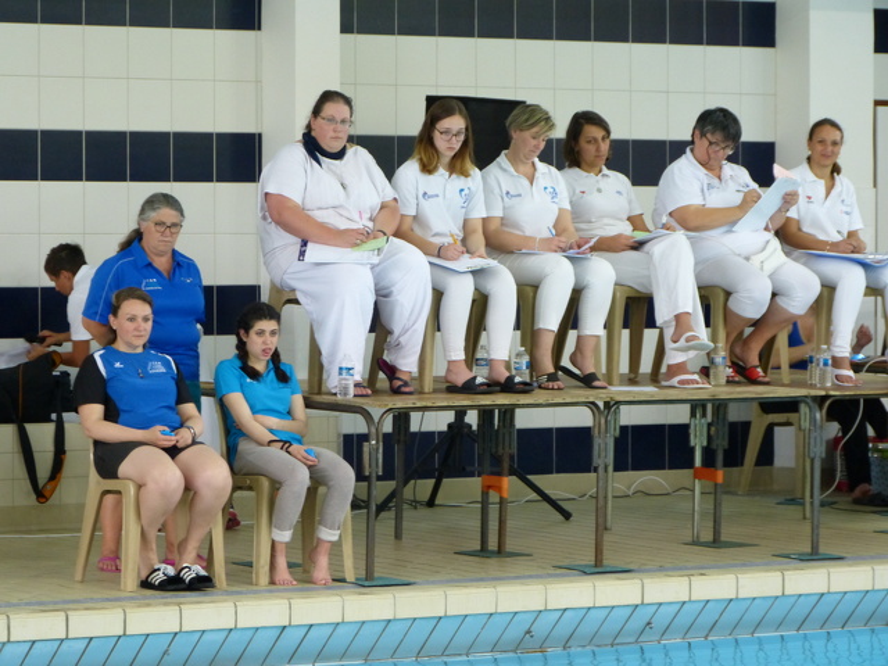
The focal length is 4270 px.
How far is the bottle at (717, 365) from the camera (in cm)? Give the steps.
Edges: (718, 344), (717, 385)
Real size ~ 19.4 cm
Size in pixels = sqrt((718 - 717)**2 + (385 - 344)**2) = 41 px
Depth = focal length * real size / size in pixels = 4270 * 19.4 / 41 = 2020.4 cm
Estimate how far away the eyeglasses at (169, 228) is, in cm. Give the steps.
Edges: (153, 226), (182, 228)
Real size ~ 12.3 cm
Size in pixels = sqrt((182 - 153)**2 + (228 - 226)**2) = 29 px
Depth = focal length * real size / size in pixels = 4270 * 12.3 / 29 = 1811.1 cm
